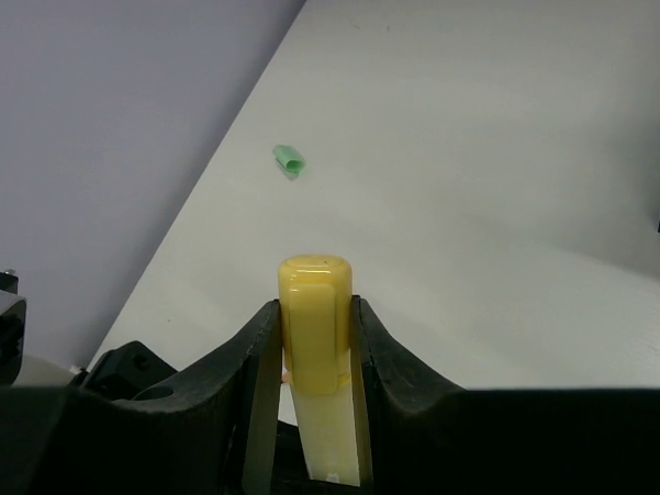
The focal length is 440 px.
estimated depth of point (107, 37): 19.4 in.
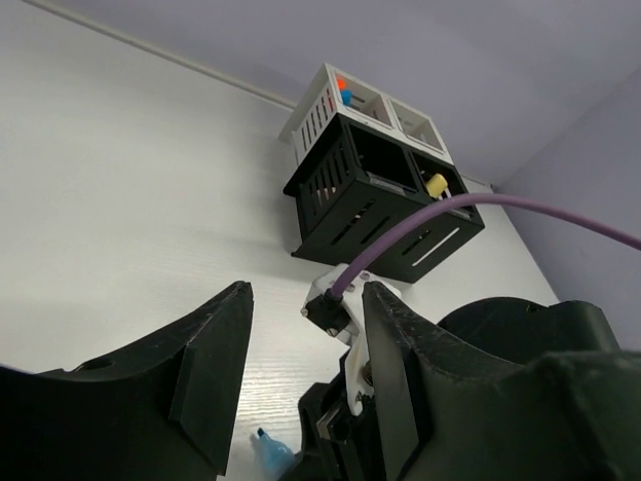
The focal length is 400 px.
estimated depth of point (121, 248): 13.7 in.
